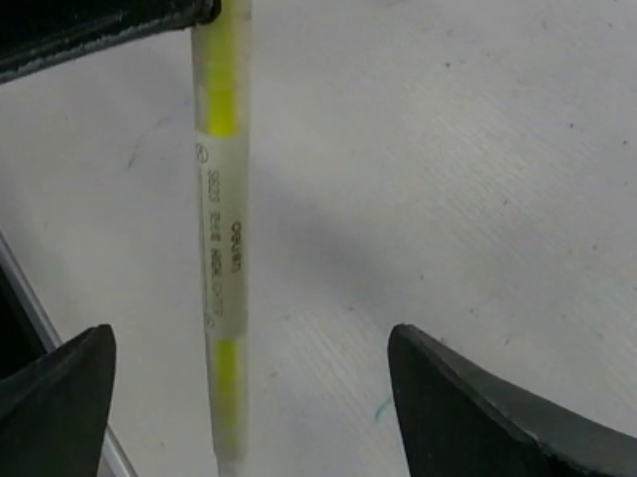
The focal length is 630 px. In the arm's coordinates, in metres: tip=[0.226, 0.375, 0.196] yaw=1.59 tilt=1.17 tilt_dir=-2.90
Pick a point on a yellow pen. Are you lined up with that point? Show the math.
Yellow pen: pixel (220, 166)
Spot straight below the gripper: (250, 314)
Gap right in the picture ≈ 0.016 m (measured in the arm's xy plane; from this camera angle, the point appears left of the landing spot)
Gap up in the picture ≈ 0.021 m
Picture right, in the arm's axes = (cos(yaw), sin(yaw)) = (cos(1.59), sin(1.59)) = (-0.019, 1.000)
Picture up, in the arm's axes = (-sin(yaw), cos(yaw)) = (-1.000, -0.019)
Move = gap right × picture right + gap up × picture up = 0.016 × (-0.019, 1.000) + 0.021 × (-1.000, -0.019) = (-0.021, 0.016) m
New position = tip + move = (0.226, 0.375) + (-0.021, 0.016) = (0.205, 0.391) m
Distance to move = √((-0.021)² + 0.016²) = 0.026 m
Lined up (within 0.02 m)? 0.026 ≥ 0.02, so no
